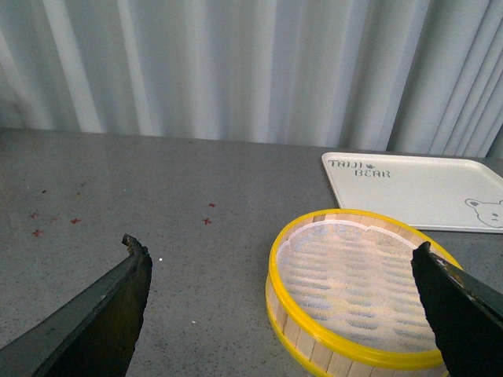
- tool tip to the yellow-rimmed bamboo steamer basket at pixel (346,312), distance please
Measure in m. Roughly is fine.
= 0.28
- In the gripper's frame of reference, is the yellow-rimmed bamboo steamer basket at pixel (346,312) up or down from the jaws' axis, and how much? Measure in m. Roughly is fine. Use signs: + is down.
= 0.21
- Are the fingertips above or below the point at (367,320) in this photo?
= above
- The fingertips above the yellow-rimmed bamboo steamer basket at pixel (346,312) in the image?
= yes
